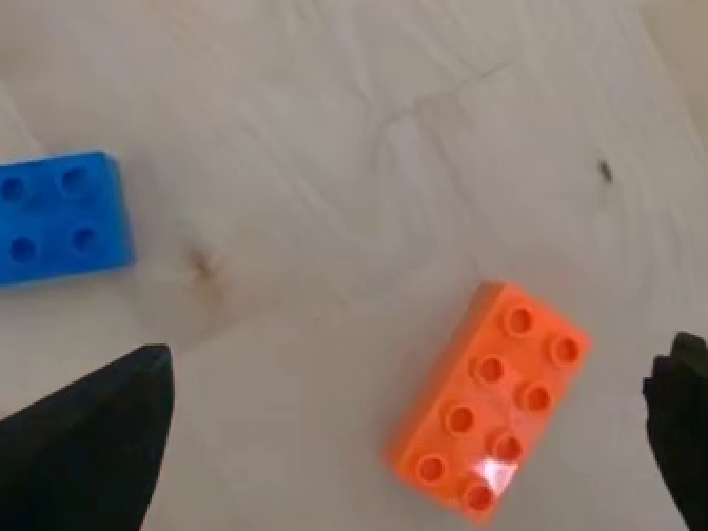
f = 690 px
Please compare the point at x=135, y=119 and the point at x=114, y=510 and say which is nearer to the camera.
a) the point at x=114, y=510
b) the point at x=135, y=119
a

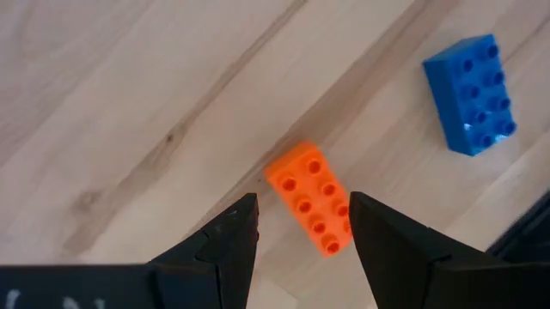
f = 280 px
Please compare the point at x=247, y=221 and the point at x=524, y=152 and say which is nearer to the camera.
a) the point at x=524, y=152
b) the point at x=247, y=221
b

